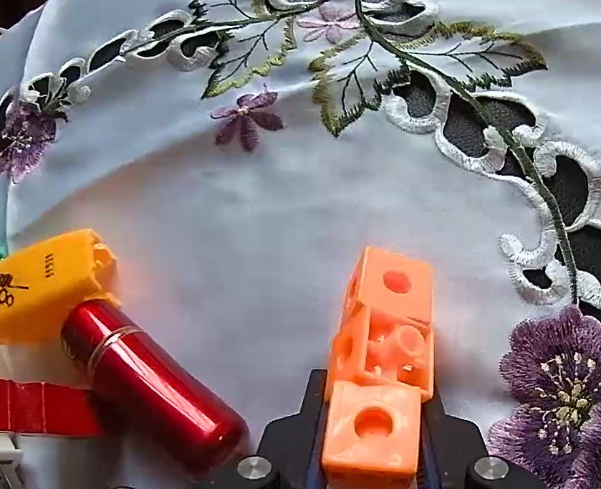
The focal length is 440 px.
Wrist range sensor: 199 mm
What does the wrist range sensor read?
199 mm
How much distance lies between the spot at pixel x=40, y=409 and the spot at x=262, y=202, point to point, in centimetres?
About 10.0 centimetres.
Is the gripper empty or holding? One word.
Holding
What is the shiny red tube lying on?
The shiny red tube is lying on a white embroidered cloth.
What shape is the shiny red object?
Cylinder with rounded end
